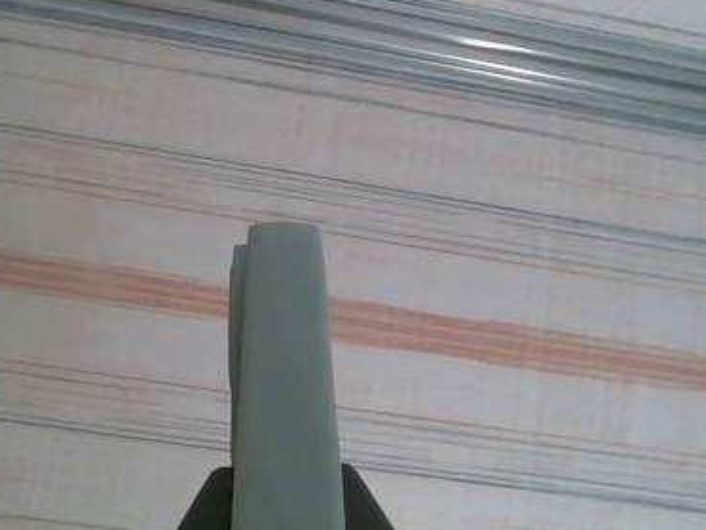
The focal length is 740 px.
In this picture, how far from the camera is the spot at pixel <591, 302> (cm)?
I'd say 68.9 cm.
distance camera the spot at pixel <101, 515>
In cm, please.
58.0 cm or so.
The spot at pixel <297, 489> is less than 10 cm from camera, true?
yep
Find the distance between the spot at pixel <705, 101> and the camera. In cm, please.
It's about 71.0 cm away.
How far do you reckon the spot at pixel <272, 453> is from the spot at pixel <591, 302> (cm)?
It comes to 64.7 cm.
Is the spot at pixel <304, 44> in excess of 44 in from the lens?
nope
